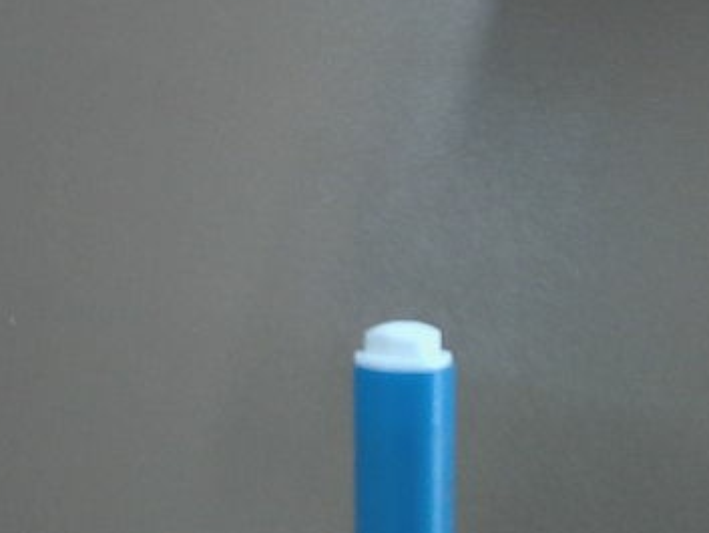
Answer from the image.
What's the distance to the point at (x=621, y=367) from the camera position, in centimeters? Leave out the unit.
32.7
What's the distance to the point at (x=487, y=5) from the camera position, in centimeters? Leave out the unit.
39.1
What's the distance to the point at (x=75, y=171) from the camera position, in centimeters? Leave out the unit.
36.4
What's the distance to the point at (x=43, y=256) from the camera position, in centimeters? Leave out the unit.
35.0
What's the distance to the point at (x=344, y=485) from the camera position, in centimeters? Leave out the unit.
31.3
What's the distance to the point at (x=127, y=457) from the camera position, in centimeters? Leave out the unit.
31.8
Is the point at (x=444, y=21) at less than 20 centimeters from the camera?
No
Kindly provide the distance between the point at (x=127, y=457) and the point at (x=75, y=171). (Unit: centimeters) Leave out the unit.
11.8
